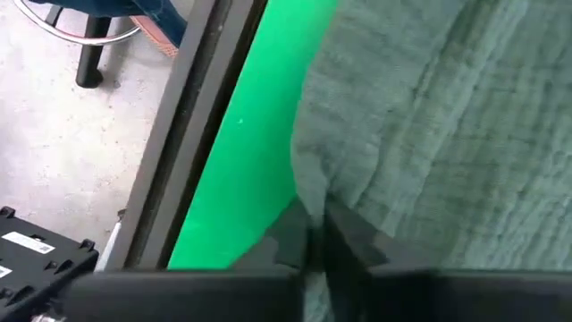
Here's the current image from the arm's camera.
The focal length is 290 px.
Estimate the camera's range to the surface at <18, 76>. 84.8 centimetres
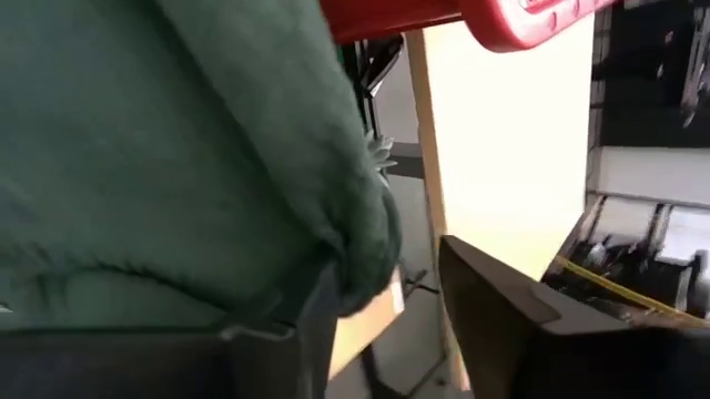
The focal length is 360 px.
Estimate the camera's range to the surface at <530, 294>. 6.9 centimetres
